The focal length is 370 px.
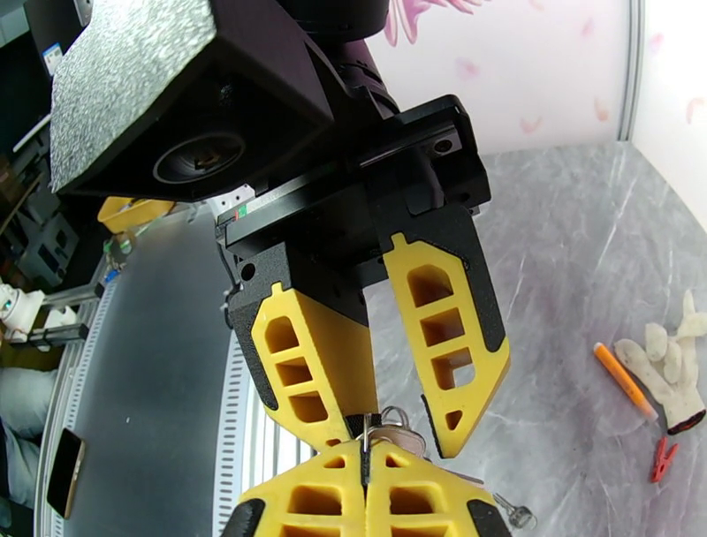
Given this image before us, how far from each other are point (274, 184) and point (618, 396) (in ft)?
1.44

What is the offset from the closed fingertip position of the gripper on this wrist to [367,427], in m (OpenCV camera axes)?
(-0.001, -0.003, 0.013)

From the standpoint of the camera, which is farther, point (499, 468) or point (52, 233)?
point (52, 233)

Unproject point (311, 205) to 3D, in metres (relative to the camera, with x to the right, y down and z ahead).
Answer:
(-0.016, -0.020, 0.113)

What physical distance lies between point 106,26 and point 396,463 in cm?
10.1

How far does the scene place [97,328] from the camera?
1.915ft

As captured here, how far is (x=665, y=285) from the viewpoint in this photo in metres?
0.41

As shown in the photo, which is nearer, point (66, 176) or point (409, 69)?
point (66, 176)

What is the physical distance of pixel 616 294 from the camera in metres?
0.43

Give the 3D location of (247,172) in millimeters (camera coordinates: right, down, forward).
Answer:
(-23, -20, 71)

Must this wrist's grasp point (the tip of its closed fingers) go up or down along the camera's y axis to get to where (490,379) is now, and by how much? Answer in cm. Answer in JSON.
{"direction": "up", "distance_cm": 2.1}

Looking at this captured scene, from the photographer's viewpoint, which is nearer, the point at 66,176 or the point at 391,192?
the point at 66,176

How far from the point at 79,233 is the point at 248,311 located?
3.06 metres

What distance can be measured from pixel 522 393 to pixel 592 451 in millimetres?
117

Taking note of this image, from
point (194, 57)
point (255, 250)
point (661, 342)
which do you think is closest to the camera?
point (194, 57)

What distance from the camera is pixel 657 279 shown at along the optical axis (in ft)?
1.40

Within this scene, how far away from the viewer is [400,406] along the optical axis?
40.6 cm

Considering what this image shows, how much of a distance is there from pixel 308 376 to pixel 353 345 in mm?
27

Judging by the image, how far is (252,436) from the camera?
408mm

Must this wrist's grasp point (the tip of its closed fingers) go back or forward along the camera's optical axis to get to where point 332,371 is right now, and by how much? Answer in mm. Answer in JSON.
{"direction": "forward", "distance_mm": 20}

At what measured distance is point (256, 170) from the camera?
0.07 meters

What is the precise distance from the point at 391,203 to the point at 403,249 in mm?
14

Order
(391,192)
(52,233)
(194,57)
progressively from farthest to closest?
(52,233) → (391,192) → (194,57)

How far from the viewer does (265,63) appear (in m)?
0.04

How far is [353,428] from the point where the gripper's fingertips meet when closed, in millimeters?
17

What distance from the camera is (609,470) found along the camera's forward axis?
291 mm

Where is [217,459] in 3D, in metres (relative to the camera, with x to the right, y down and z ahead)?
(-0.181, 0.235, 0.392)
